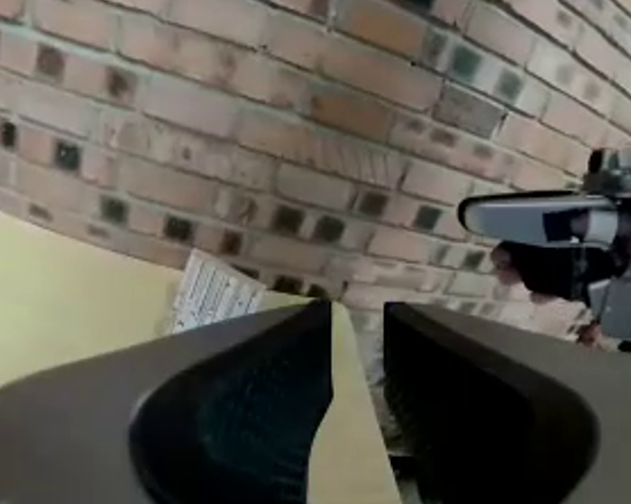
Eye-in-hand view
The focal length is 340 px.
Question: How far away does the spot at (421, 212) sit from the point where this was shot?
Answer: about 20.7 in

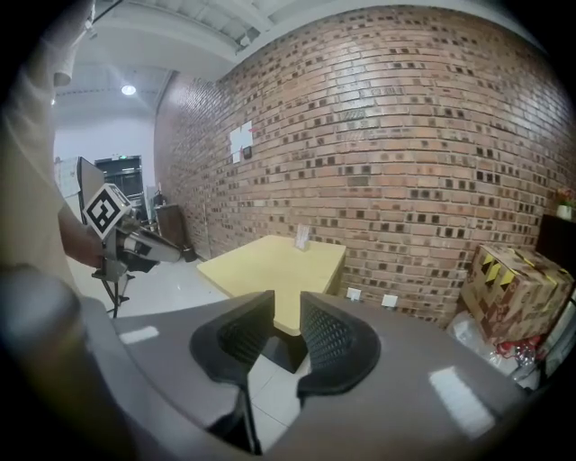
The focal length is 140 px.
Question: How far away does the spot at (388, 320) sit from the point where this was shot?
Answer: about 2.4 in

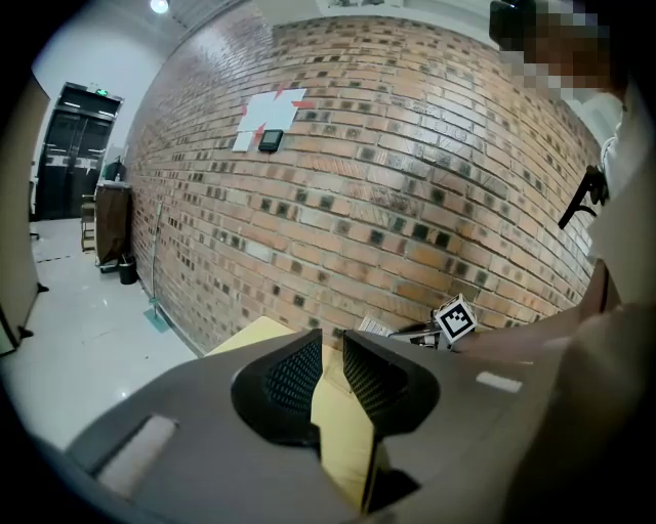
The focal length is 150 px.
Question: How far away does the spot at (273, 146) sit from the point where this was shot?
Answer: about 19.0 in

